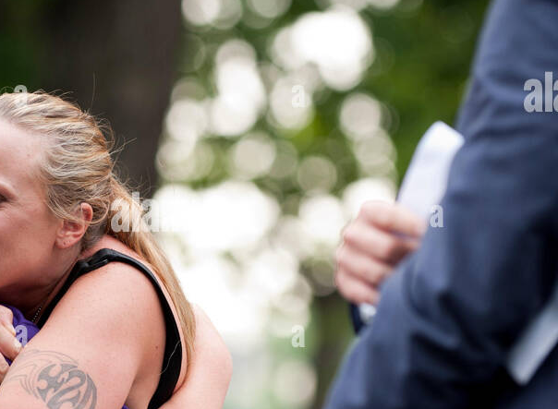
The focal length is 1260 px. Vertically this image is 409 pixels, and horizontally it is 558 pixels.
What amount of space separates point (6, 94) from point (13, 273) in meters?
0.38

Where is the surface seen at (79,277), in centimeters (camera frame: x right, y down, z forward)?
(-37, 13, 230)

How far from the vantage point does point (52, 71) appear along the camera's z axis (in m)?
8.47

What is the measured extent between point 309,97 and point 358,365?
1290cm

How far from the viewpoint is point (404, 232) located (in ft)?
6.40

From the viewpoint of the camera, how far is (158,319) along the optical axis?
2320 mm

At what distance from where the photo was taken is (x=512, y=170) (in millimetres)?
1736

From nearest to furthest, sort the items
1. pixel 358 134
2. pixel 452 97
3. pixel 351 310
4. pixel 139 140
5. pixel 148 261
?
pixel 351 310 → pixel 148 261 → pixel 139 140 → pixel 452 97 → pixel 358 134

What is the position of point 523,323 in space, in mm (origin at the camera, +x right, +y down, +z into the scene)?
(331, 163, 1753)

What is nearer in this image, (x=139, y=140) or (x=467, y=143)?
(x=467, y=143)

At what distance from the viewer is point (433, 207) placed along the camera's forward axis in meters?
1.96

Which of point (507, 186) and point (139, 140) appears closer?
point (507, 186)

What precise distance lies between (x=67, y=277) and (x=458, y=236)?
3.00 feet

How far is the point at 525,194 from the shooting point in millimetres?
1723

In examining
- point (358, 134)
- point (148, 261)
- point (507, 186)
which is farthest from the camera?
point (358, 134)

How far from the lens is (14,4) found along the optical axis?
9175mm

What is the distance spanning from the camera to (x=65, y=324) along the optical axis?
217cm

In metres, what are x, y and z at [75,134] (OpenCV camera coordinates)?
(-0.39, -0.13, 2.40)

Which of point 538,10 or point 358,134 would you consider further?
point 358,134

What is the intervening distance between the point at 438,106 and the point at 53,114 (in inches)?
431

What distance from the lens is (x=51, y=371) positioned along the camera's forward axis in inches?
81.9

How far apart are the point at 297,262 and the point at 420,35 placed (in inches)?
381

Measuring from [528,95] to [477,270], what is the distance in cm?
25
